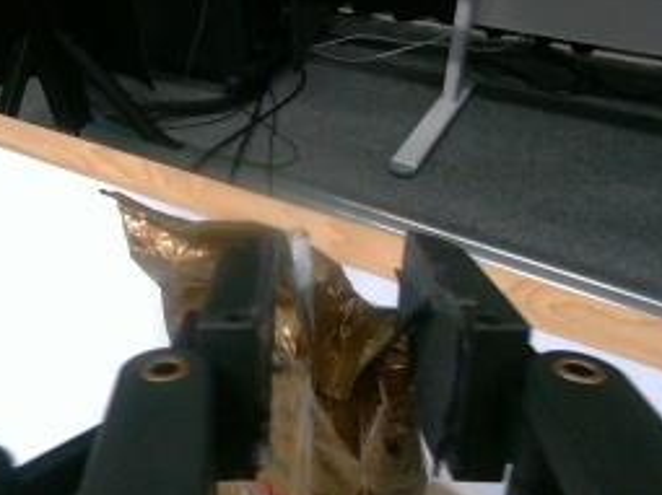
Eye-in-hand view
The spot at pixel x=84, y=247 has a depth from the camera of 14.8 inches.
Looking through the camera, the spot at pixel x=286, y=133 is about 64.1 inches away.
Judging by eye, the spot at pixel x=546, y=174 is 59.4 inches from the camera.
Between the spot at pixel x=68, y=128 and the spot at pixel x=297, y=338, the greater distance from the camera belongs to the spot at pixel x=68, y=128.
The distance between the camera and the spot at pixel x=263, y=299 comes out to 3.1 inches.
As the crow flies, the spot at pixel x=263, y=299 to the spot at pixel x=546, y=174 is 61.0 inches.
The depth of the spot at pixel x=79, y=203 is 16.1 inches.
